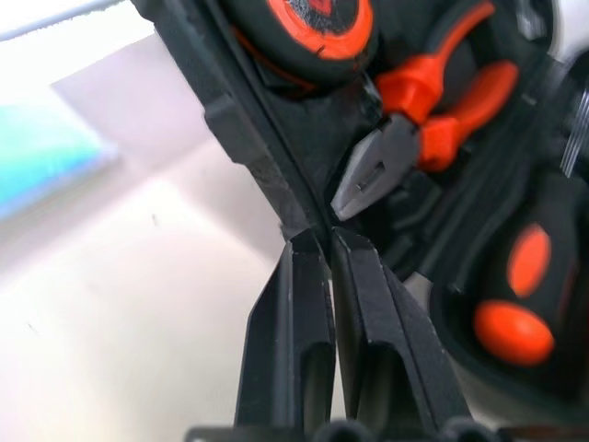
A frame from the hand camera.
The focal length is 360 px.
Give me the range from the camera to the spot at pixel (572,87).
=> Roughly 18.7 centimeters.
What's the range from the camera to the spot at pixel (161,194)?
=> Roughly 22.9 centimeters.
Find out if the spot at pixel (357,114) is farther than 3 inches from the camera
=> Yes.
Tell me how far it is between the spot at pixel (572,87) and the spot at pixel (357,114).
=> Roughly 14.3 centimeters.
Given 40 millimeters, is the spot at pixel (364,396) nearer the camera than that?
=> No.
